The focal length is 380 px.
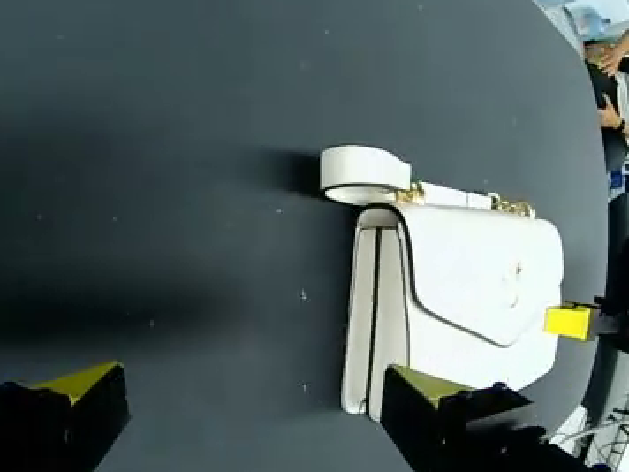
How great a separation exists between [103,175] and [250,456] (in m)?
0.181

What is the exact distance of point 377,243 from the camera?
201 mm

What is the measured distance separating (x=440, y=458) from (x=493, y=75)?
376 mm

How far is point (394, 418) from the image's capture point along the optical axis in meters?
0.102

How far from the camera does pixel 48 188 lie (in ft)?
0.465

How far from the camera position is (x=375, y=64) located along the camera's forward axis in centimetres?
24.5

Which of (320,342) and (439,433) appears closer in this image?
(439,433)

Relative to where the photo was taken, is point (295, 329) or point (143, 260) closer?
point (143, 260)

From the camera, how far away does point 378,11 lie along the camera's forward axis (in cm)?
25.0

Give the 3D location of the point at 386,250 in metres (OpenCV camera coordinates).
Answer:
(0.038, 0.007, 0.195)

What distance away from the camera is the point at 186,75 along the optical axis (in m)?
0.177

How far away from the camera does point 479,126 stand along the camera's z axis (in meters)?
0.312

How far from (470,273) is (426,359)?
5.6 cm

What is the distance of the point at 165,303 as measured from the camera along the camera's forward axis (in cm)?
17.3

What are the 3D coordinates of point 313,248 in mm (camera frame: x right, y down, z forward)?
(0, 7, 217)

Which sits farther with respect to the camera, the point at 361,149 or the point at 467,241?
the point at 467,241

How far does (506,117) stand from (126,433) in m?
0.419

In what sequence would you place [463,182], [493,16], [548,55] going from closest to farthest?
1. [463,182]
2. [493,16]
3. [548,55]

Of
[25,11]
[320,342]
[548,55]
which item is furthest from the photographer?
[548,55]

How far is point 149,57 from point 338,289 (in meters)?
0.171

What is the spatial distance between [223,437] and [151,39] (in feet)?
0.740

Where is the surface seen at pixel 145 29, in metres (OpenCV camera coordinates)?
(-0.086, -0.112, 0.163)

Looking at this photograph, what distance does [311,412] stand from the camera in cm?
21.9
